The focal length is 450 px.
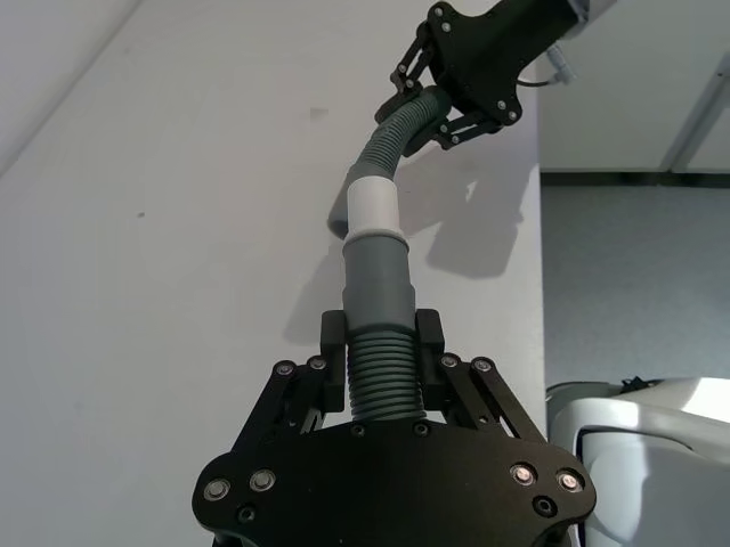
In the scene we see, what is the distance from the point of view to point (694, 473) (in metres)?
0.549

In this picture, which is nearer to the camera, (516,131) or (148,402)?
(148,402)

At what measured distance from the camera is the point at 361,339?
0.529 feet

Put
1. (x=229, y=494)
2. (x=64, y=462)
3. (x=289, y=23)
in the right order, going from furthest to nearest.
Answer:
1. (x=289, y=23)
2. (x=64, y=462)
3. (x=229, y=494)

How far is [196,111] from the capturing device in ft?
1.463

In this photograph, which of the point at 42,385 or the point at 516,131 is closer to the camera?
the point at 42,385

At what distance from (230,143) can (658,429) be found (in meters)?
0.650

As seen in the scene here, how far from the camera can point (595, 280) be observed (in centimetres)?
106.1

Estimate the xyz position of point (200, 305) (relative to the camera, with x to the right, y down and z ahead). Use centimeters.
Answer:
(-11.0, 2.1, 30.2)

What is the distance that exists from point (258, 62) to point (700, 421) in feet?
2.449

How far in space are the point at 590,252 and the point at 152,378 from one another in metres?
1.095

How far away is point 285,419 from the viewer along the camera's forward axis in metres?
0.133

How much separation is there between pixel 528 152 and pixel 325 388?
0.983ft

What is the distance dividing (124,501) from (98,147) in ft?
1.049

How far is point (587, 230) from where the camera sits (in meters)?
1.149

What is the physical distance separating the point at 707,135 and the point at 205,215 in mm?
1180

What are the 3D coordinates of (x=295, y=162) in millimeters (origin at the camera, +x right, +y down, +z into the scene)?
(-60, -100, 398)

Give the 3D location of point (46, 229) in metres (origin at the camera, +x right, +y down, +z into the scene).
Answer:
(-0.246, -0.035, 0.344)

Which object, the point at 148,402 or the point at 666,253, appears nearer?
the point at 148,402

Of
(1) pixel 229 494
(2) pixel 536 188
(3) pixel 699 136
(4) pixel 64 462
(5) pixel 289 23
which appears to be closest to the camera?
(1) pixel 229 494

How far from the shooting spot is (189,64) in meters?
0.503

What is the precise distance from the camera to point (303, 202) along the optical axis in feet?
1.199

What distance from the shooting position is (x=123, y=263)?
12.74 inches
